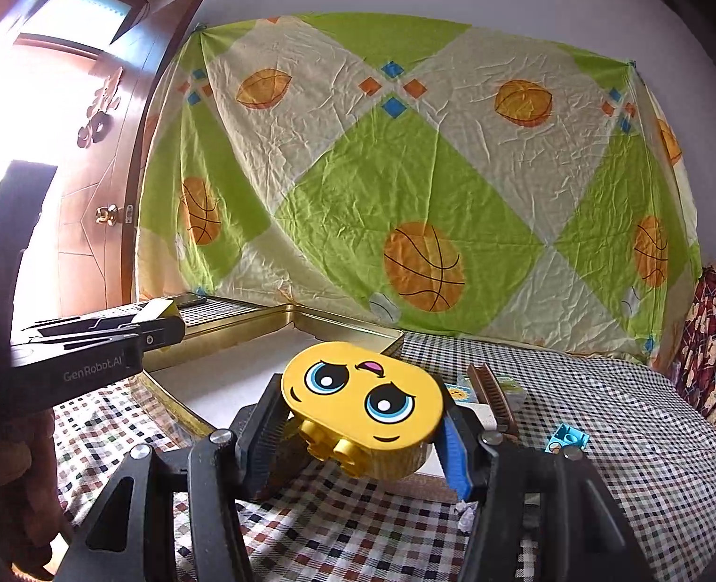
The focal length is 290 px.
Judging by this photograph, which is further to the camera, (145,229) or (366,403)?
(145,229)

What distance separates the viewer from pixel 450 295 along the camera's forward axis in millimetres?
505

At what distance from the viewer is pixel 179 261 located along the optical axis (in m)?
0.63

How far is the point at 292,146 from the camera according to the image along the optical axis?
20.46 inches

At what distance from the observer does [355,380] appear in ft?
0.33

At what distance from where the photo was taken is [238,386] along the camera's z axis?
0.26m

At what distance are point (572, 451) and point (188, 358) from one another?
13.69 inches

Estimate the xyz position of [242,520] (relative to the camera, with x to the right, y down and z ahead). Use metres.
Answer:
(-0.068, 0.134, 0.120)

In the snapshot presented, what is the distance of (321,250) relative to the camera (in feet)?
1.81

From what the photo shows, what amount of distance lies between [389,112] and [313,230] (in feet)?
0.91

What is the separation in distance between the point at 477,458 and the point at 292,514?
12.6 cm

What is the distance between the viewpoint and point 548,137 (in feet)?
1.38

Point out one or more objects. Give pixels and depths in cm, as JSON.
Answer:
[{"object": "small blue brick", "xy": [569, 439], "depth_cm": 16.3}, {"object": "yellow face block", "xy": [366, 400], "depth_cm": 9.3}]

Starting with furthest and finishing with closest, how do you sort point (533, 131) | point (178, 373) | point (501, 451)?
point (533, 131), point (178, 373), point (501, 451)

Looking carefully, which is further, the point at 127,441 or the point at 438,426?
the point at 127,441

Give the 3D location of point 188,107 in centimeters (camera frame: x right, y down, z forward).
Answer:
(-43.9, -48.8, 54.7)

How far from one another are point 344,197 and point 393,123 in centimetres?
17.5

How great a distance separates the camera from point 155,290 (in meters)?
0.65
